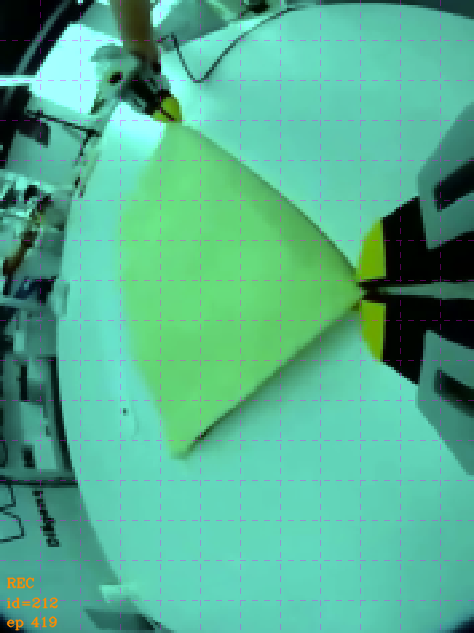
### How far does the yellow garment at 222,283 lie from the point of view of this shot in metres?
0.189 m

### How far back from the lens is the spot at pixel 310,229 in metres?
0.149 m

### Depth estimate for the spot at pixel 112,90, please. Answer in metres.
0.249 m

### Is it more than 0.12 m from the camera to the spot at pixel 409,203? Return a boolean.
false

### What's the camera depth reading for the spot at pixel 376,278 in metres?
0.086 m

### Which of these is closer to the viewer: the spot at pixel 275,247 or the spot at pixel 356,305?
the spot at pixel 356,305

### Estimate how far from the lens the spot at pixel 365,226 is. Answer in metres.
0.126 m

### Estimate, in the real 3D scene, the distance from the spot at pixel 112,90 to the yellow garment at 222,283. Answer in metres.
0.367 m

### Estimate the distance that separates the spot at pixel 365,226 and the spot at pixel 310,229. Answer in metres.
0.035 m

